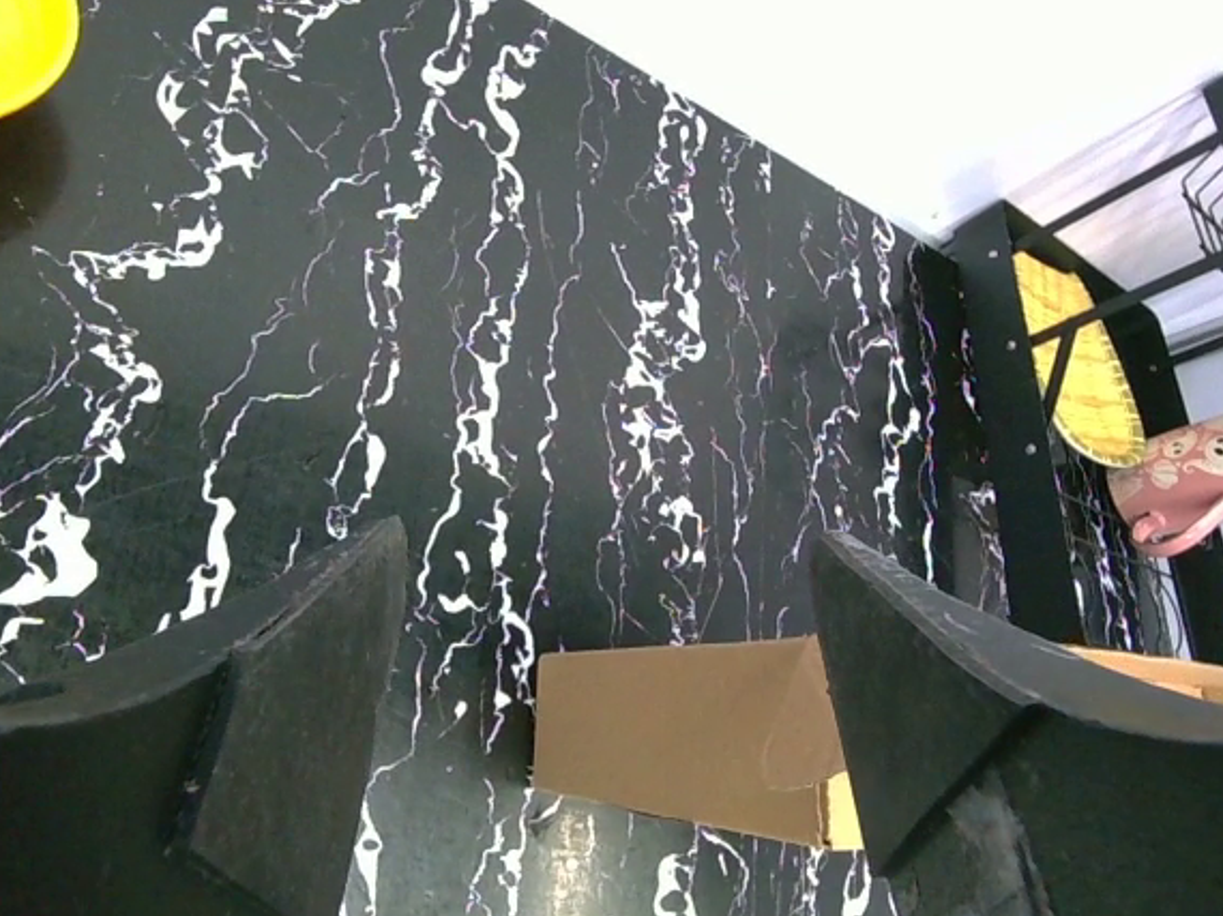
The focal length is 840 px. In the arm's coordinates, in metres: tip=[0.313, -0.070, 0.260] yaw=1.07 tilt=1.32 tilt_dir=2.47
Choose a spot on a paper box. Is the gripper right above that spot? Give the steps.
Paper box: at (713, 734)
Spot straight below the gripper: (277, 681)
Offset right in the image: about 0.120 m
Offset up in the image: about -0.021 m
Image right, in the arm's axes = (cos(yaw), sin(yaw)) = (cos(1.07), sin(1.07)) = (0.480, 0.877)
Image up, in the arm's axes = (-sin(yaw), cos(yaw)) = (-0.877, 0.480)
Move = offset right * image right + offset up * image up = 0.120 * (0.480, 0.877) + (-0.021) * (-0.877, 0.480) = (0.076, 0.095) m
Target = tip + move = (0.313, -0.070) + (0.076, 0.095) = (0.389, 0.025) m
Length of the move = sqrt(0.076^2 + 0.095^2) = 0.122 m
Lined up (within 0.02 m)? 0.122 >= 0.02, so no
